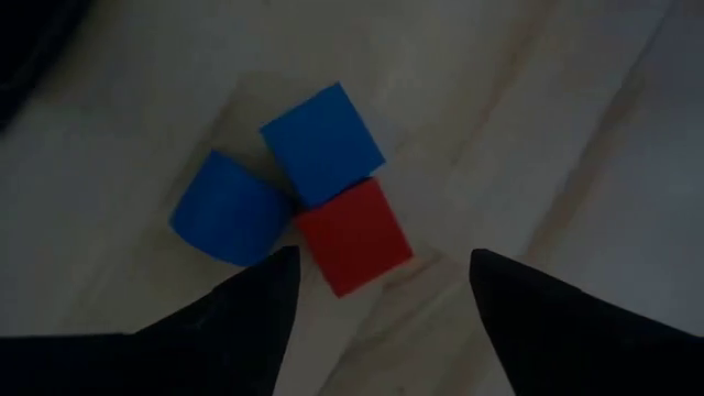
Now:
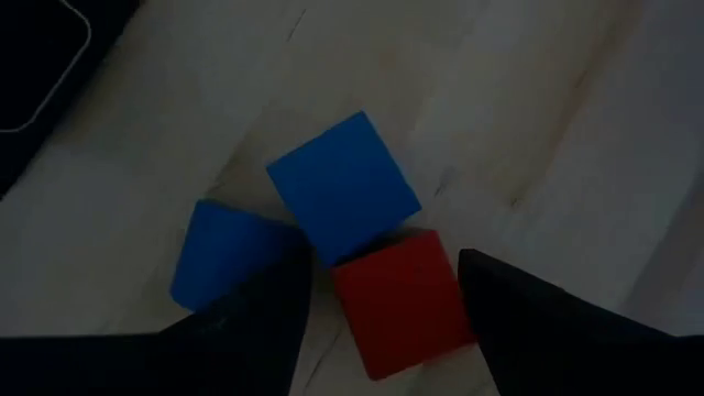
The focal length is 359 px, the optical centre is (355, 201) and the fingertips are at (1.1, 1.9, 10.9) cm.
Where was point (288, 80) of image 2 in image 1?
[268, 49]
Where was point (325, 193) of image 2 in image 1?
[310, 150]
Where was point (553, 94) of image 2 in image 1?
[491, 69]
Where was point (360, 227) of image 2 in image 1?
[338, 177]
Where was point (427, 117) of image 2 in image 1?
[389, 86]
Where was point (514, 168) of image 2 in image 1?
[456, 128]
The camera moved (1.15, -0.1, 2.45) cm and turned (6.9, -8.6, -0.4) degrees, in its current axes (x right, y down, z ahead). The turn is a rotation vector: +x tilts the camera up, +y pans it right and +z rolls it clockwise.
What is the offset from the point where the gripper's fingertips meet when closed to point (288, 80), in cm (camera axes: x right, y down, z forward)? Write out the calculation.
Same point in image 1: (268, 49)
Lens distortion: small
Without the rotation = (268, 49) rotated by (-6.9, 8.6, 0.4) degrees = (327, 100)
Disparity in x = 327 - 288 = 39 px
Pixels from centre = 327 - 355 = -28 px
Depth = (focal length · move right - pixels from centre · move ahead) / disparity = (359 · 1.15 - (-28) · 2.45) / 39 = (412.85 - (-68.6)) / 39 = 481.45 / 39 = 12.3 cm
Right of the camera = (x - centre x) · depth / focal length = (288 - 355) · 12.3 / 359 = -2.3 cm
Down from the camera = (y - centre y) · depth / focal length = (80 - 201) · 12.3 / 359 = -4.1 cm
Offset = (right, down, depth) - fingertips = (-2.3, -4.1, 12.3) - (1.1, 1.9, 10.9) = (-3.4, -6.0, 1.4) cm
Would the fingertips close on that exact spot? no
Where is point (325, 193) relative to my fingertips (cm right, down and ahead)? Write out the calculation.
Same point in image 1: (310, 150)
Lens distortion: small
Without the rotation = (310, 150) rotated by (-6.9, 8.6, 0.4) degrees = (365, 194)
Disparity in x = 365 - 325 = 40 px
Pixels from centre = 365 - 355 = 10 px
Depth = (focal length · move right - pixels from centre · move ahead) / disparity = (359 · 1.15 - 10 · 2.45) / 40 = (412.85 - 24.5) / 40 = 388.35 / 40 = 9.7 cm
Right of the camera = (x - centre x) · depth / focal length = (325 - 355) · 9.7 / 359 = -0.8 cm
Down from the camera = (y - centre y) · depth / focal length = (193 - 201) · 9.7 / 359 = -0.2 cm
Offset = (right, down, depth) - fingertips = (-0.8, -0.2, 9.7) - (1.1, 1.9, 10.9) = (-1.9, -2.1, -1.2) cm
Would the fingertips close on that exact spot? no
